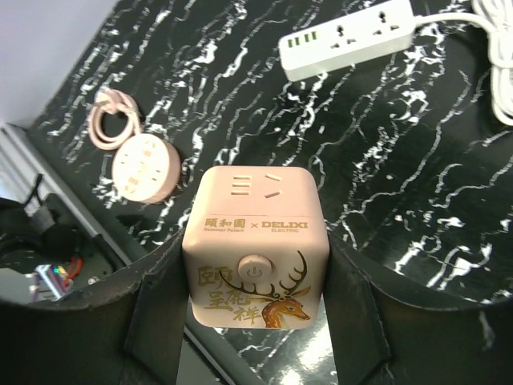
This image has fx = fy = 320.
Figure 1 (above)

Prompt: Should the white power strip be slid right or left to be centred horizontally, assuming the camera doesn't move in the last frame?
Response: Left

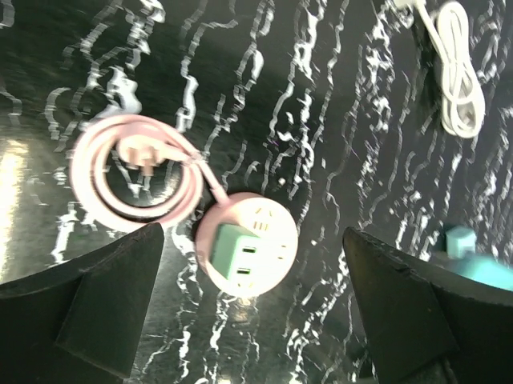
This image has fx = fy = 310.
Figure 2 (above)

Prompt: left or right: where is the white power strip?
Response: Right

